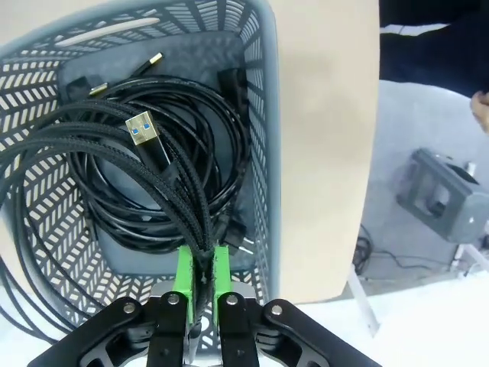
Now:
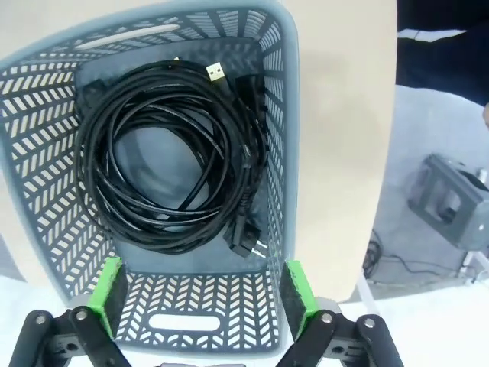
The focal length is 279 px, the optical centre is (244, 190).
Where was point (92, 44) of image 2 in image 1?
[72, 41]
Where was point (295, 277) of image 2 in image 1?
moved
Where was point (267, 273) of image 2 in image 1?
[256, 270]
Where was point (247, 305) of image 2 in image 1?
hidden
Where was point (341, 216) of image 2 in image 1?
[328, 210]
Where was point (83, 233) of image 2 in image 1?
[68, 234]
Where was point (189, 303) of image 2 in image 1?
hidden
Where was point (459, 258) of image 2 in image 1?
[451, 252]
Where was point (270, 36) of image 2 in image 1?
[249, 26]
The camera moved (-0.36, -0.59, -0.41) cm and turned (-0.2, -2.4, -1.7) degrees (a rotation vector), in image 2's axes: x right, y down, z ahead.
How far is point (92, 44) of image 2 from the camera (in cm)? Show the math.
Same point in image 1: (72, 41)
Lens distortion: too large to triangulate
Depth ≈ 16.4 cm
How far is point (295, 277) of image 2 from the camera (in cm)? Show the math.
Same point in image 1: it moved, so can't triangulate
Depth ≈ 12.1 cm
